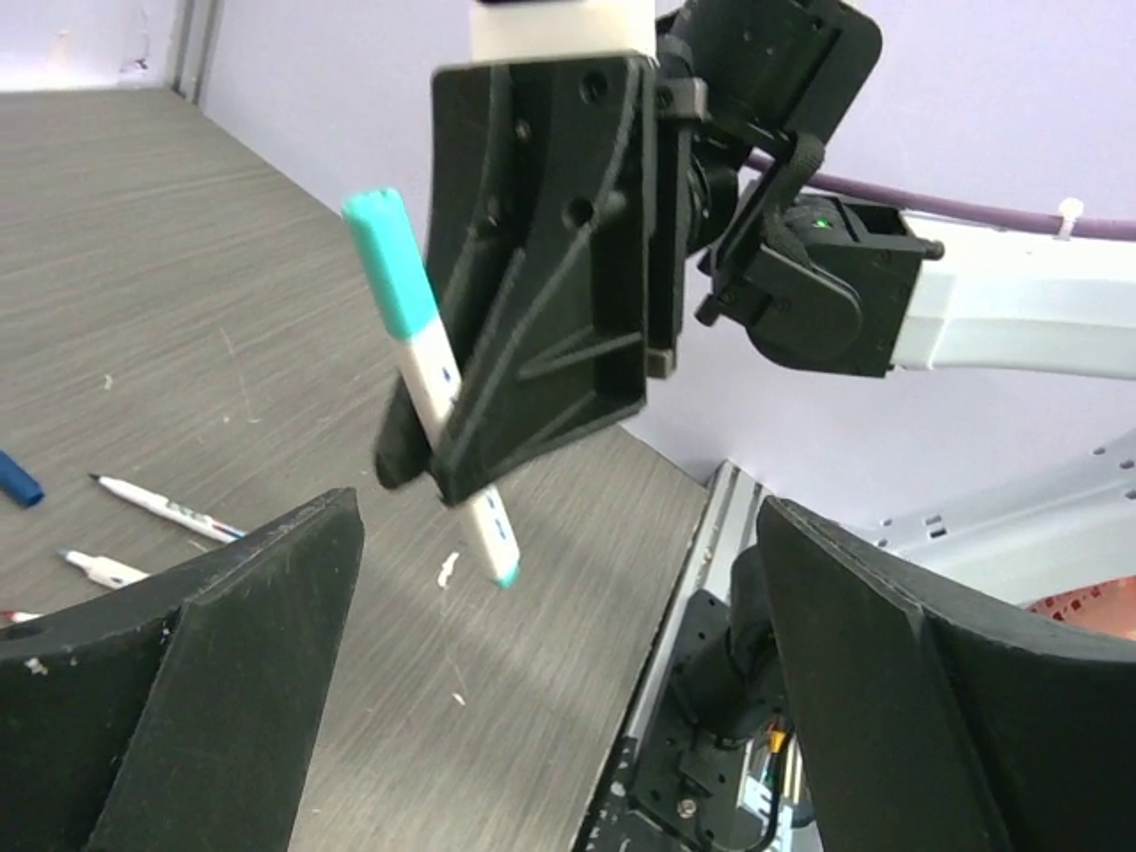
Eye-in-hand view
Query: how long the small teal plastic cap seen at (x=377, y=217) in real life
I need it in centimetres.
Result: Judging from the image, the small teal plastic cap seen at (x=377, y=217) is about 3.0 cm long.
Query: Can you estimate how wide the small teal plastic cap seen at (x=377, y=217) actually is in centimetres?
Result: The small teal plastic cap seen at (x=377, y=217) measures 1.2 cm across.
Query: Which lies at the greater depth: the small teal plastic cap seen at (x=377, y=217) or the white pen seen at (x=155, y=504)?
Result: Of the small teal plastic cap seen at (x=377, y=217) and the white pen seen at (x=155, y=504), the camera is farther from the white pen.
